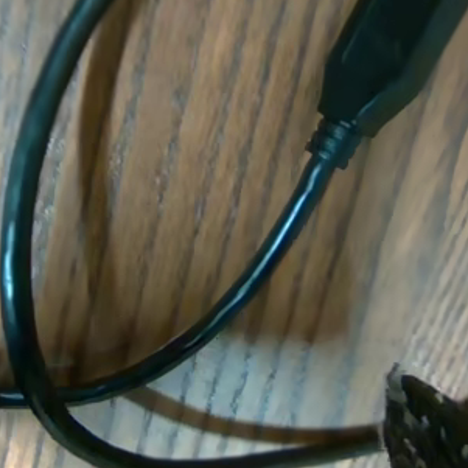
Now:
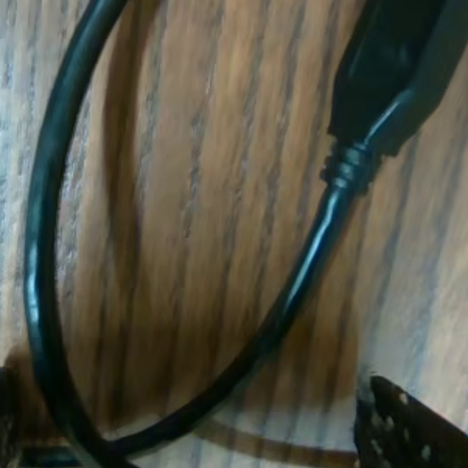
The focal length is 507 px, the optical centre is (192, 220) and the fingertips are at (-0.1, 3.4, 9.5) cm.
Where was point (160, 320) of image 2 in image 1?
[127, 280]
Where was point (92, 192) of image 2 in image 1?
[73, 152]
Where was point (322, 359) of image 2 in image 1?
[273, 326]
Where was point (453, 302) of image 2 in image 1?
[391, 281]
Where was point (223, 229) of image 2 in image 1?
[194, 197]
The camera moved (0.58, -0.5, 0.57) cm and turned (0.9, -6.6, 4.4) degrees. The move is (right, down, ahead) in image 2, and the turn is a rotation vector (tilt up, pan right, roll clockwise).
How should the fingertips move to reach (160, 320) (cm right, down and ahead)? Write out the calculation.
Same point in image 1: (127, 280)
Lens distortion: small
Corrected for the turn = (127, 280) rotated by (-0.9, 6.6, -4.4) degrees = (191, 290)
Shift in x = 191 − 160 = 31 px
Pixels from centre = 191 − 192 = -1 px
Depth = (focal length × move right − pixels from centre × move ahead) / shift = (507 × 0.58 − (-1) × 0.57) / 31 = (294.06 − (-0.57)) / 31 = 294.63 / 31 = 9.5 cm
Right of the camera = (x − centre x) × depth / focal length = (160 − 192) × 9.5 / 507 = -0.6 cm
Down from the camera = (y − centre y) × depth / focal length = (320 − 220) × 9.5 / 507 = 1.9 cm
Offset = (right, down, depth) − fingertips = (-0.6, 1.9, 9.5) − (-0.1, 3.4, 9.5) = (-0.5, -1.5, 0.0) cm
Between the fingers? maybe
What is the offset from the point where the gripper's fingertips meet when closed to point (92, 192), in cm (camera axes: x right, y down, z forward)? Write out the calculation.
Same point in image 1: (73, 152)
Lens distortion: small
Corrected for the turn = (73, 152) rotated by (-0.9, 6.6, -4.4) degrees = (129, 168)
Shift in x = 129 − 92 = 37 px
Pixels from centre = 129 − 192 = -63 px
Depth = (focal length × move right − pixels from centre × move ahead) / shift = (507 × 0.58 − (-63) × 0.57) / 37 = (294.06 − (-35.91)) / 37 = 329.97 / 37 = 8.9 cm
Right of the camera = (x − centre x) × depth / focal length = (92 − 192) × 8.9 / 507 = -1.8 cm
Down from the camera = (y − centre y) × depth / focal length = (192 − 220) × 8.9 / 507 = -0.5 cm
Offset = (right, down, depth) − fingertips = (-1.8, -0.5, 8.9) − (-0.1, 3.4, 9.5) = (-1.7, -3.9, -0.6) cm
Between the fingers? no
